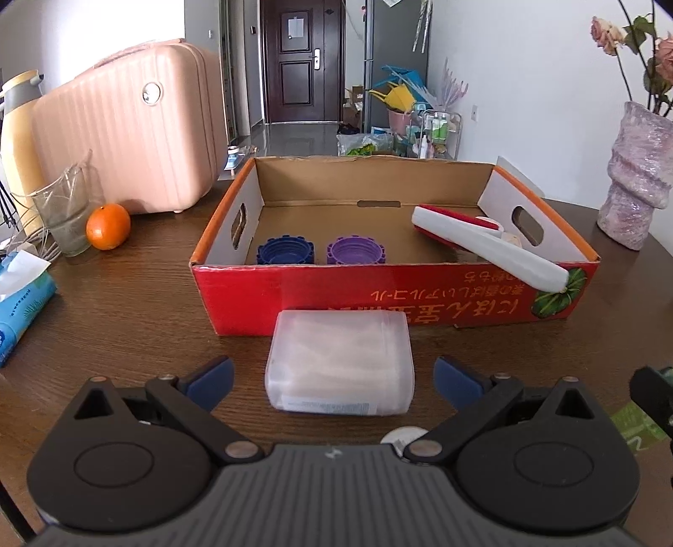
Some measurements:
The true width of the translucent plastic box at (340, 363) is 8.3cm.
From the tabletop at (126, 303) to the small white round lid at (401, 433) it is 26.9cm.
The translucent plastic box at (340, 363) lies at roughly 17.3cm from the camera.
